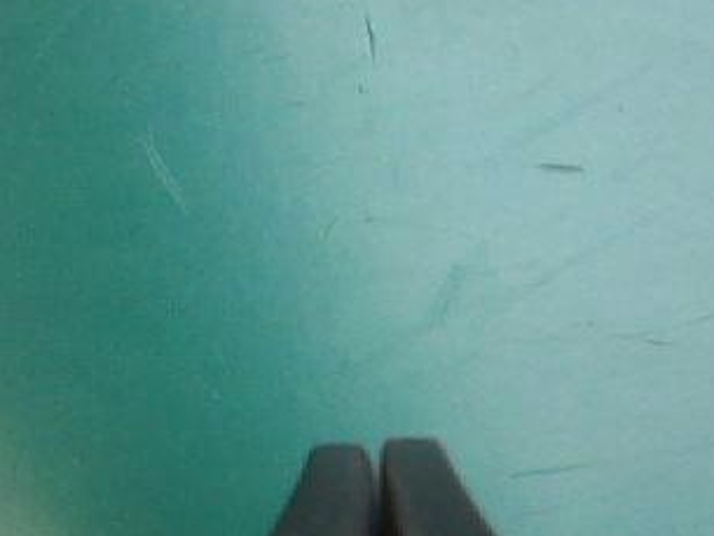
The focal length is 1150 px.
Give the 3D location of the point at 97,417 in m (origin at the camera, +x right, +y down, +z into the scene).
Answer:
(-0.054, 0.031, 0.242)

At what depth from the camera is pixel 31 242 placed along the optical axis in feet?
0.816

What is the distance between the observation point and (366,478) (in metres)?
0.107

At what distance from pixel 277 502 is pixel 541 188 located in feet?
0.282

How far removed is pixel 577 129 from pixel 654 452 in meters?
0.070

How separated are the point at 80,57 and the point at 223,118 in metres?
0.035

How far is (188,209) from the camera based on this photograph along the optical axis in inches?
9.80

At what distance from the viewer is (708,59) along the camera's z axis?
25.1 cm

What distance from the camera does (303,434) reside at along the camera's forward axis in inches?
9.46

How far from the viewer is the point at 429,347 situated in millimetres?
242

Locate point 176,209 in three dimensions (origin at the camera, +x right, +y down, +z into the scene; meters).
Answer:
(-0.039, -0.013, 0.249)

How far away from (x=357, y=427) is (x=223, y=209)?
0.055 metres

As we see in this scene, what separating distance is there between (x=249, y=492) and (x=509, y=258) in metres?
0.073

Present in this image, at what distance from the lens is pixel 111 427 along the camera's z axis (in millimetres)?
242

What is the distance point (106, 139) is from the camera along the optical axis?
252 millimetres

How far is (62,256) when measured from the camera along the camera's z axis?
0.814 ft

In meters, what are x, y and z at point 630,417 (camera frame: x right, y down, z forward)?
(0.056, 0.031, 0.238)

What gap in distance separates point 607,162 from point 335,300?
6.5cm
